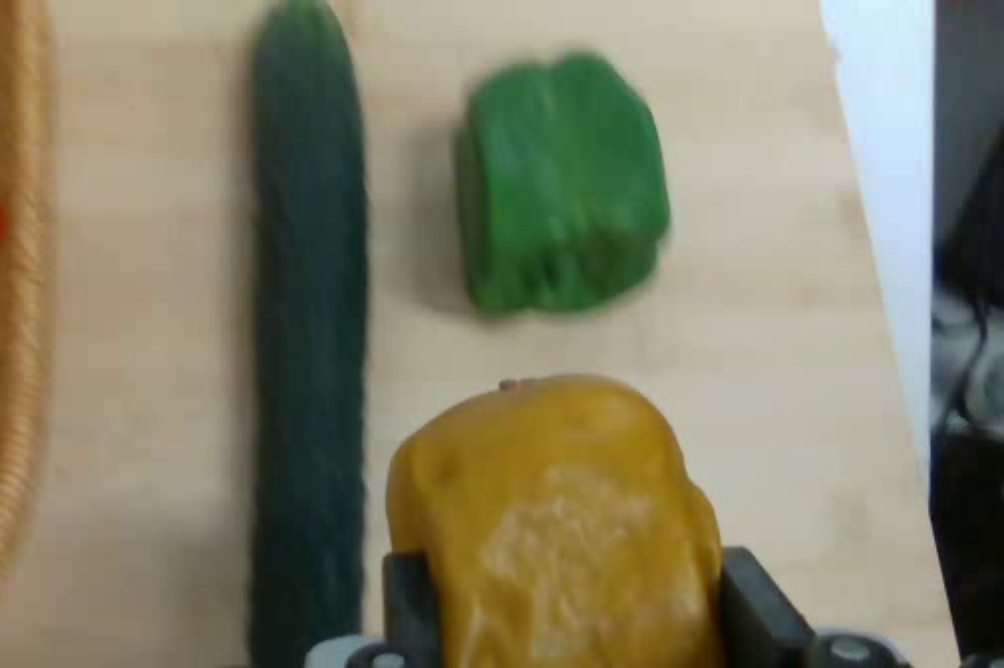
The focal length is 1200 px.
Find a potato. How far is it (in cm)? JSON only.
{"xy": [573, 577], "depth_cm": 17.7}
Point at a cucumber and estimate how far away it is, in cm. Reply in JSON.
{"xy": [307, 338], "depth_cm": 38.1}
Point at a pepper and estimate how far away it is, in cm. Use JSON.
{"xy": [561, 183], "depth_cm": 38.2}
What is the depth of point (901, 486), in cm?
42.5
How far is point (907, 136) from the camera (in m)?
0.48
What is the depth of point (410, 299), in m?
0.43
